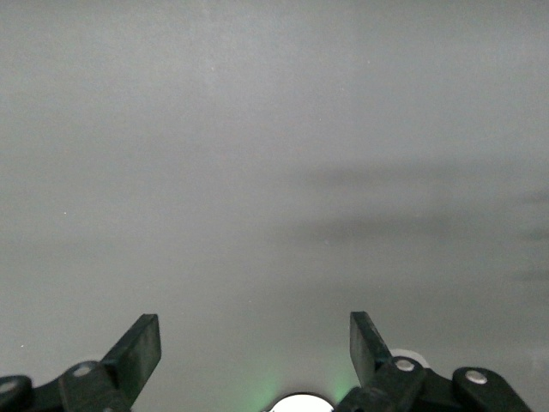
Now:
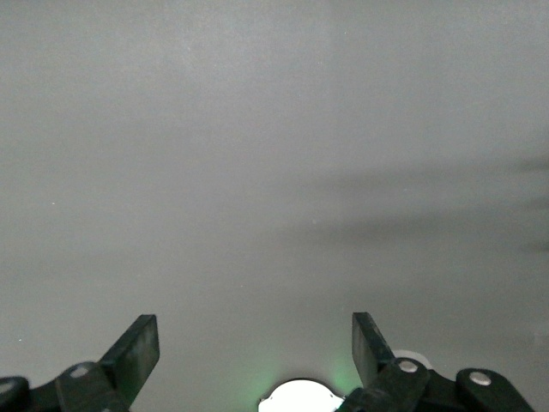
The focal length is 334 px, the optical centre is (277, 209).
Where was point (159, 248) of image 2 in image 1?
[170, 261]
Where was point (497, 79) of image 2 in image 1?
[512, 115]
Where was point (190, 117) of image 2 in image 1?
[209, 135]
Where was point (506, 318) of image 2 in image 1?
[505, 342]
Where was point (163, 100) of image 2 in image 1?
[183, 117]
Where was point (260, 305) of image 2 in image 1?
[267, 321]
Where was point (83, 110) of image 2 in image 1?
[101, 122]
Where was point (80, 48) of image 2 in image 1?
[102, 61]
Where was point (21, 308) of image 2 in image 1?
[24, 314]
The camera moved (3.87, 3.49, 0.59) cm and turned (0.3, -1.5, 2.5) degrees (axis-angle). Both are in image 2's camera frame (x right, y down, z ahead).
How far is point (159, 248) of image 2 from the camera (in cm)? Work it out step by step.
In image 1: (170, 261)
Lens distortion: small
Without the rotation = (170, 261) rotated by (-0.3, 1.5, -2.5) degrees = (182, 267)
Shift in x = 182 - 159 = 23 px
Pixels from centre = 182 - 277 = -95 px
Depth = (focal length × move right - pixels from centre × move ahead) / shift = (334 × 3.87 - (-95) × 0.59) / 23 = (1292.58 - (-56.05)) / 23 = 1348.63 / 23 = 58.6 cm
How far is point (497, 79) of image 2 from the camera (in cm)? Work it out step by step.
In image 1: (512, 115)
Lens distortion: small
Without the rotation = (512, 115) rotated by (-0.3, 1.5, -2.5) degrees = (521, 105)
Shift in y = 105 - 79 = 26 px
Pixels from centre = 105 - 209 = -104 px
Depth = (focal length × move down - pixels from centre × move ahead) / shift = (334 × 3.49 - (-104) × 0.59) / 26 = (1165.66 - (-61.36)) / 26 = 1227.02 / 26 = 47.2 cm
